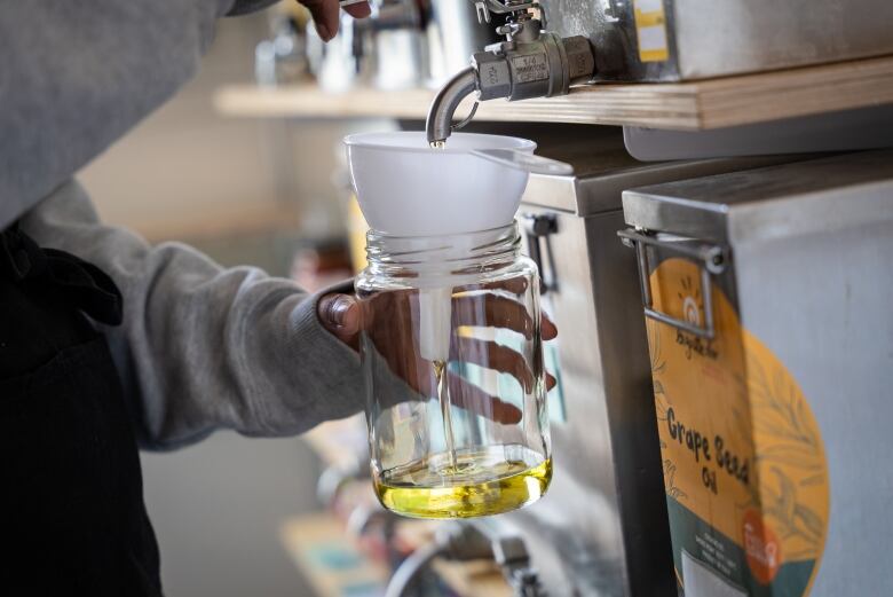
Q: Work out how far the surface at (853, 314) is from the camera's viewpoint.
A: about 107.8 cm
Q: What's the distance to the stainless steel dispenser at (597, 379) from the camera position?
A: about 126.0 cm
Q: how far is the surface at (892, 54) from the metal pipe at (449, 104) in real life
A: about 28.5 cm
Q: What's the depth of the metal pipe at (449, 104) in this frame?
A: about 116.6 cm
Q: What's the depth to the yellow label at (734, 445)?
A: about 108.2 cm
